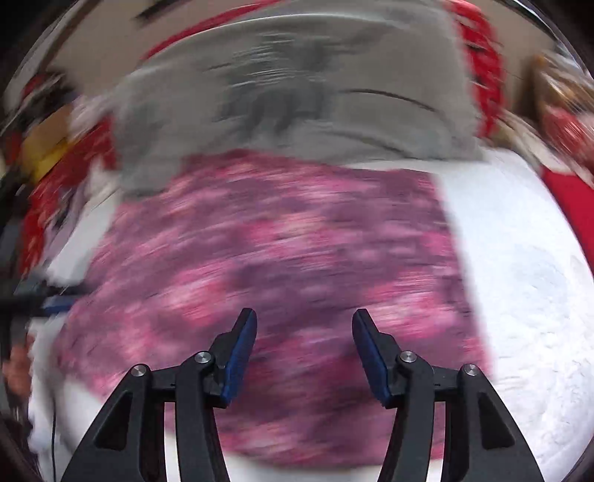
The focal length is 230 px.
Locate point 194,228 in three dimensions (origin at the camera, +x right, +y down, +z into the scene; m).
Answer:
(-0.109, -0.024, 0.219)

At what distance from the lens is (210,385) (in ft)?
0.212

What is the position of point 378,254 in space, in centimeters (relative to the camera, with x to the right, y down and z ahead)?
(6.2, 0.2, 17.3)

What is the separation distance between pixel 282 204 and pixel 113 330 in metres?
0.222

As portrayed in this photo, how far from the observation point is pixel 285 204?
22.3 centimetres

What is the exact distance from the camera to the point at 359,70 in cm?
20.0

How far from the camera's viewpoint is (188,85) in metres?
0.232

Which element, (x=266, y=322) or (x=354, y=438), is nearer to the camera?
(x=354, y=438)

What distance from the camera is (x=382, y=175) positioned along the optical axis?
23.4cm

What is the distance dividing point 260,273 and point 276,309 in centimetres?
3.4

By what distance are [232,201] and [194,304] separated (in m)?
0.117

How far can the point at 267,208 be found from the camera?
223 mm

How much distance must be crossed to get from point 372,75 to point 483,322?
28.0 centimetres

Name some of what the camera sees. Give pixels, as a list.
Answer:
- white quilt (520, 278)

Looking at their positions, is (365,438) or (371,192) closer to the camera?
(365,438)

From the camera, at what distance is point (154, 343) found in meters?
0.152

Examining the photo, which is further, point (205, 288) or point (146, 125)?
point (146, 125)

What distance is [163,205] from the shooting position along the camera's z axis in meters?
0.252
